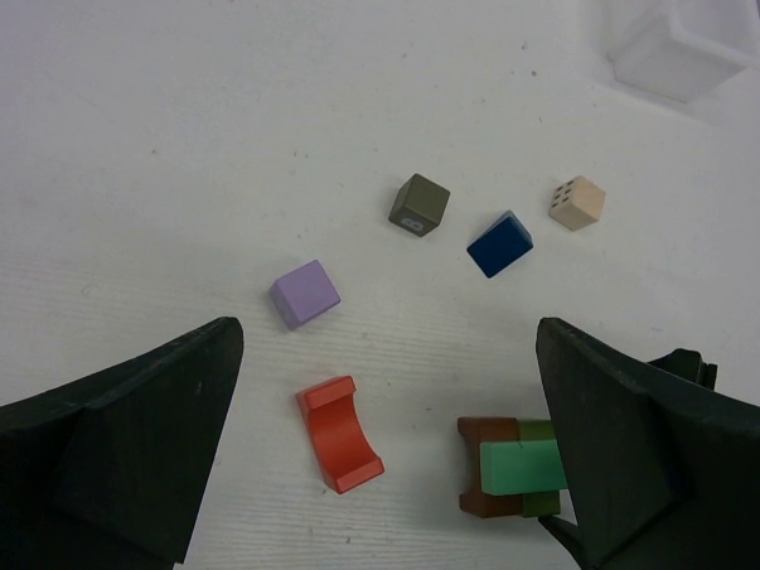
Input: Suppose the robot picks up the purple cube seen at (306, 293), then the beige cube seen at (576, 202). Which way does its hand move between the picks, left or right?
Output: Right.
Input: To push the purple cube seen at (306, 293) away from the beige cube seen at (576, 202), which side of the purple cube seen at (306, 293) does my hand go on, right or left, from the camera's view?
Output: Right.
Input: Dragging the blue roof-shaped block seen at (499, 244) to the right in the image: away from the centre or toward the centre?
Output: Away from the centre.
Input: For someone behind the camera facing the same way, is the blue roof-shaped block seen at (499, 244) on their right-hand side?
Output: Yes.
